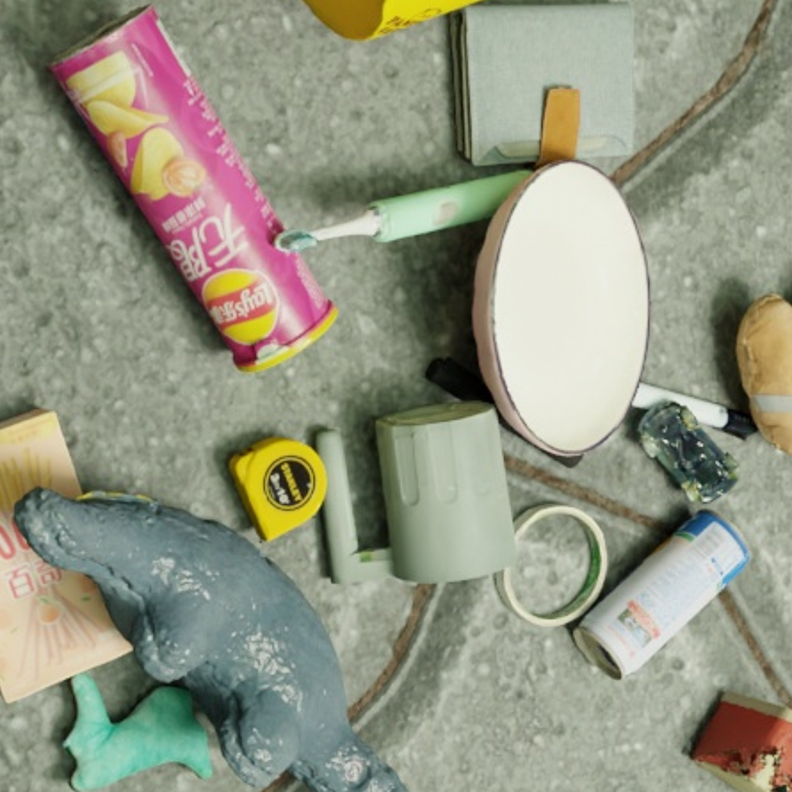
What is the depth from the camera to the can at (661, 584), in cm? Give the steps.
Opposite edges: (590, 662), (733, 527)
Physical span across the view ~ 14.1 cm
Span in pixels = sqrt((733 - 590)**2 + (662 - 527)**2) = 197 px
Focal length ~ 1630 px
Distance = focal length * physical span / span in pixels = 1630 * 14.1 / 197 = 116.7 cm
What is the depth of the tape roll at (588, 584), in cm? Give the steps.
Opposite edges: (551, 502), (550, 628)
Physical span across the view ~ 8.8 cm
Span in pixels = sqrt((551 - 550)**2 + (628 - 502)**2) = 126 px
Distance = focal length * physical span / span in pixels = 1630 * 8.8 / 126 = 113.8 cm
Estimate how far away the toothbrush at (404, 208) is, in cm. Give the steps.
Opposite edges: (276, 244), (513, 190)
Physical span across the view ~ 15.1 cm
Span in pixels = sqrt((513 - 276)**2 + (244 - 190)**2) = 243 px
Distance = focal length * physical span / span in pixels = 1630 * 15.1 / 243 = 101.3 cm
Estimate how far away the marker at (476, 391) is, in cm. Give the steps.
Opposite edges: (429, 362), (582, 457)
Physical span across the view ~ 12.2 cm
Span in pixels = sqrt((582 - 429)**2 + (457 - 362)**2) = 180 px
Distance = focal length * physical span / span in pixels = 1630 * 12.2 / 180 = 110.5 cm
